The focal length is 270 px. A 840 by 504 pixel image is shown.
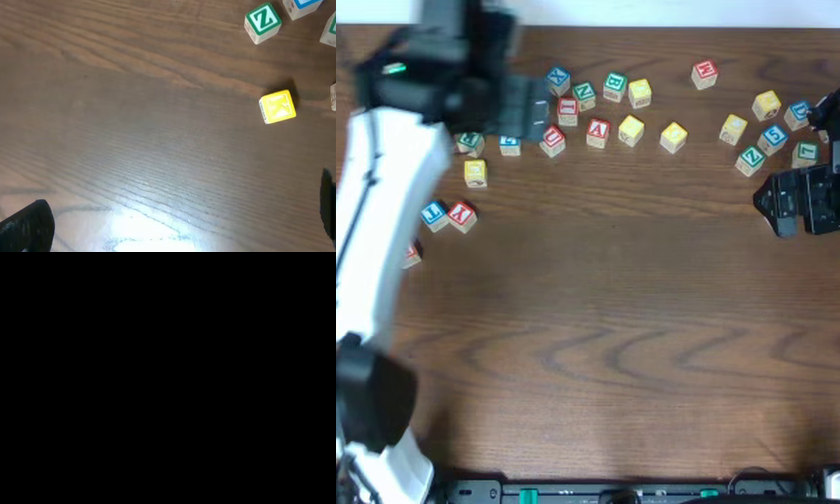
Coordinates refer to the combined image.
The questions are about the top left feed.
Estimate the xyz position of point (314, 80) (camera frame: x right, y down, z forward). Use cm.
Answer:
(17.0, -5.3, 30.1)

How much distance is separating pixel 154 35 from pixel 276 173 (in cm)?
23.0

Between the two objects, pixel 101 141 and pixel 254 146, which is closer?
pixel 254 146

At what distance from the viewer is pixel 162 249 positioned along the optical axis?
0.338 metres

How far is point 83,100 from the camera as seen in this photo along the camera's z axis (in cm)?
36.7

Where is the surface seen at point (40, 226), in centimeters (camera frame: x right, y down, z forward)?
(-4.2, 3.3, 9.1)

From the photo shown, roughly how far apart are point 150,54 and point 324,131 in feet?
0.756

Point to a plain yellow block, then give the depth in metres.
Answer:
[277,106], 0.282 metres

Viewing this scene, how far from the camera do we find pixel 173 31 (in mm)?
340

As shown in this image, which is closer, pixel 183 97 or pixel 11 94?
pixel 183 97

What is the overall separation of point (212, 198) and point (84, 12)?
0.303 m

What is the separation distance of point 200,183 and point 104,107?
0.160 meters

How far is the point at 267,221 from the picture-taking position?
0.310 metres

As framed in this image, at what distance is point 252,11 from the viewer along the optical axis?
11.42 inches

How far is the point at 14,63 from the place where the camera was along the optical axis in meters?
0.394

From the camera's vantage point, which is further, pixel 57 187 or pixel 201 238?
pixel 57 187

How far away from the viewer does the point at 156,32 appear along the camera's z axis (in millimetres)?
345

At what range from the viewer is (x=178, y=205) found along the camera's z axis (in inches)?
13.17
